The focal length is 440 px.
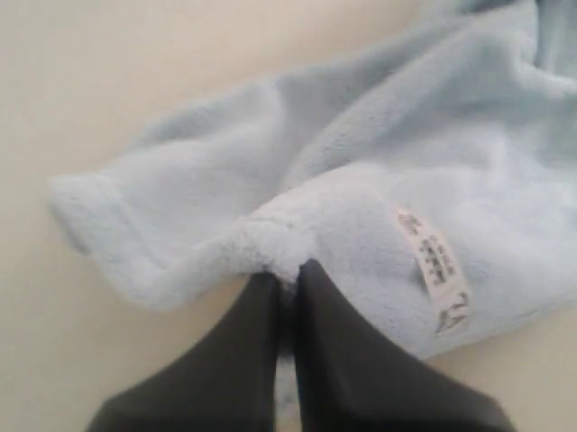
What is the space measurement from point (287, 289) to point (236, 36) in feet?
0.820

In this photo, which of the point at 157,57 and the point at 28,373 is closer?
the point at 28,373

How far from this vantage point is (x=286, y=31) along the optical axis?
32.2 cm

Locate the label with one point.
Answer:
[435, 271]

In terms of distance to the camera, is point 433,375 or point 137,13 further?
point 137,13

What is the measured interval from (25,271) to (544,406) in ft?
1.008

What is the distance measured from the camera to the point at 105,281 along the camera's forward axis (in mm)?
266

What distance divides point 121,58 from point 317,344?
281 mm

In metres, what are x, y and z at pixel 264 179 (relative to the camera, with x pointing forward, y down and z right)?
(0.234, -0.009, -0.012)

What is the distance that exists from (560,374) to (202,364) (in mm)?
262

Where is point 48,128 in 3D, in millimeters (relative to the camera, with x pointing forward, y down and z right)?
(285, -43, -152)

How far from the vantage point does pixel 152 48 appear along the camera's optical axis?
1.009ft

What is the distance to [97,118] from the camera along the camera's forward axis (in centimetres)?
29.0

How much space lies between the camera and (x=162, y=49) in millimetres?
308

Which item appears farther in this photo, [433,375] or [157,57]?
[157,57]

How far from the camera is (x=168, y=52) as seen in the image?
0.308 m

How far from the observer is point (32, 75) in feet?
0.963

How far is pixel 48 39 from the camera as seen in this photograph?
0.988ft
